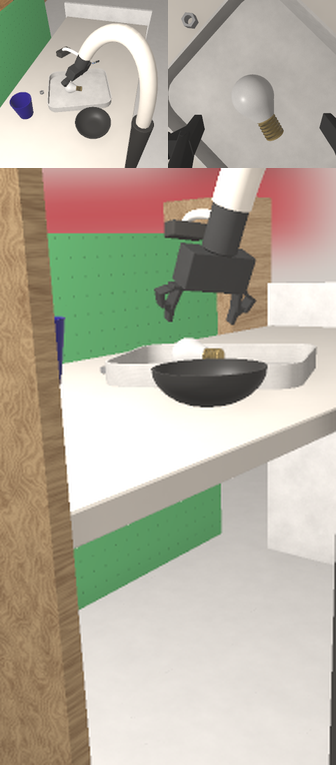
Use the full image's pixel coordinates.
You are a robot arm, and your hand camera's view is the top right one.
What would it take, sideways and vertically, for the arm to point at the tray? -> Shift it 2.0 in right and 0.5 in up.
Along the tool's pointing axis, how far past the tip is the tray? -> 3.4 in in the pointing direction.
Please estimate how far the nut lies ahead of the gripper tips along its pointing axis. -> Roughly 5.1 in ahead of the tips.
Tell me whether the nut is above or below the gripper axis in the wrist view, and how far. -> A correction of 3.1 in up.
